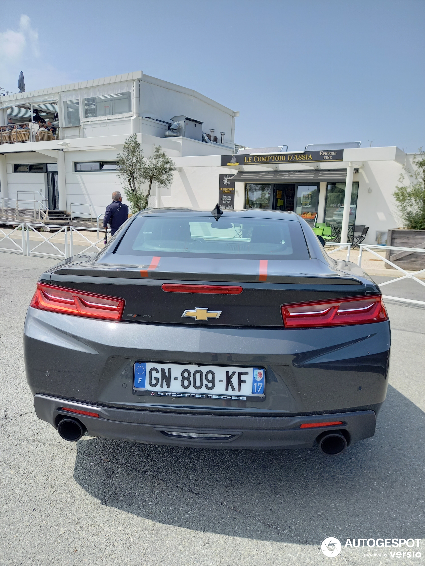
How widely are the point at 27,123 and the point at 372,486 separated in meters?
31.1

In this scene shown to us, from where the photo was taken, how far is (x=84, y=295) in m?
2.07

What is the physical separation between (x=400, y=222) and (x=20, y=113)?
28.9 meters

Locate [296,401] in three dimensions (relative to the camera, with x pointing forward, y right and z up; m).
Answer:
(1.94, 0.40, -0.56)

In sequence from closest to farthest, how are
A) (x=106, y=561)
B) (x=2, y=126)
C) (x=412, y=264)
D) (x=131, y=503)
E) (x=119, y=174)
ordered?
(x=106, y=561)
(x=131, y=503)
(x=412, y=264)
(x=119, y=174)
(x=2, y=126)

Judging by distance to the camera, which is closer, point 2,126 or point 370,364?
point 370,364

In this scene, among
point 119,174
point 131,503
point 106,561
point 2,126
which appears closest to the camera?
point 106,561

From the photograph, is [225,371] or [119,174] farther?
[119,174]

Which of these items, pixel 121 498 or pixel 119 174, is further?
pixel 119 174

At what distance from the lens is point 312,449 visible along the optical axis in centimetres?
273

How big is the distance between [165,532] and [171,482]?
0.37 m

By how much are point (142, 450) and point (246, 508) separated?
2.66 feet

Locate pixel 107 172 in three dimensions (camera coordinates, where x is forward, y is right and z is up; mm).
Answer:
(23516, -6031, 6342)

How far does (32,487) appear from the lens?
225cm

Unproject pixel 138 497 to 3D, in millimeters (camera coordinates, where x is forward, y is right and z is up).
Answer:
(2188, -392, -1144)

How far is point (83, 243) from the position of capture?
52.4 feet

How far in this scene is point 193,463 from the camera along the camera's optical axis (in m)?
2.52

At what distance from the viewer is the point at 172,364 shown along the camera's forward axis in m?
1.95

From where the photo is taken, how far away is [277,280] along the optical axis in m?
1.96

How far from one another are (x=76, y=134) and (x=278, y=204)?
1432cm

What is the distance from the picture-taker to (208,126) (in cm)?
3003

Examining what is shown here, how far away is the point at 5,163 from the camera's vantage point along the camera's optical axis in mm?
28641

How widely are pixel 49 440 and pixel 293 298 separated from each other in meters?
1.94
